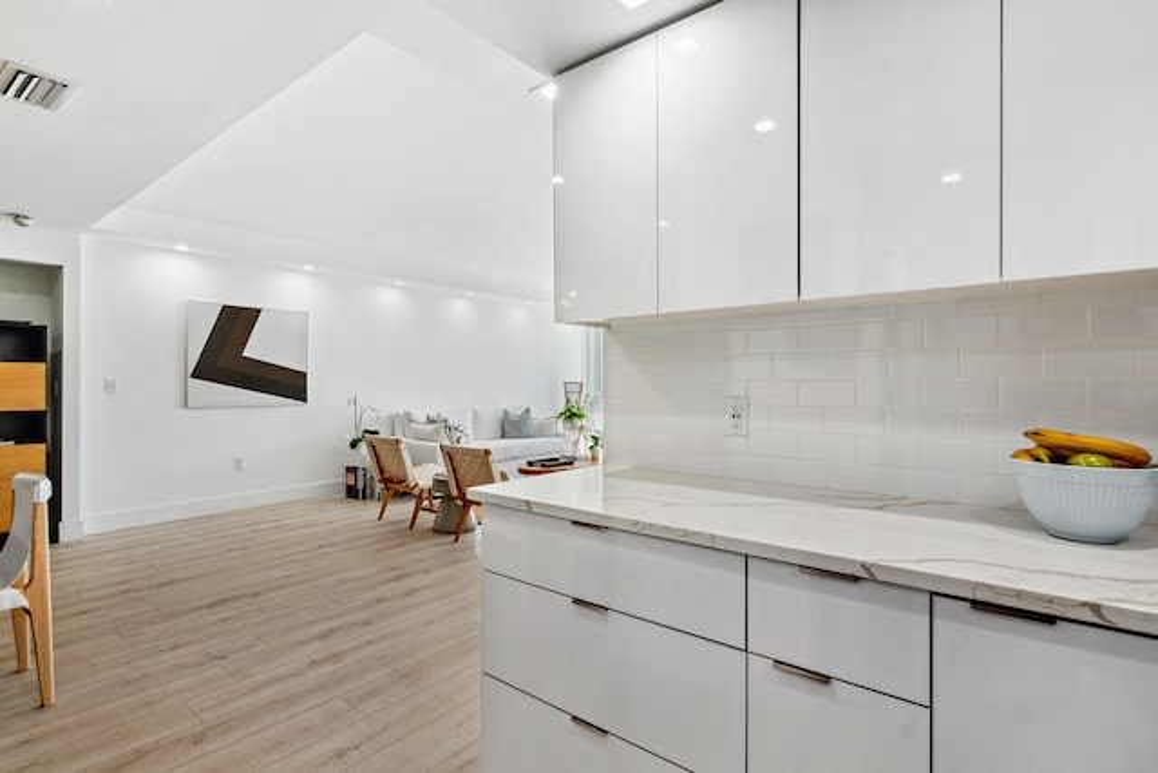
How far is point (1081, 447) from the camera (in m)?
1.12
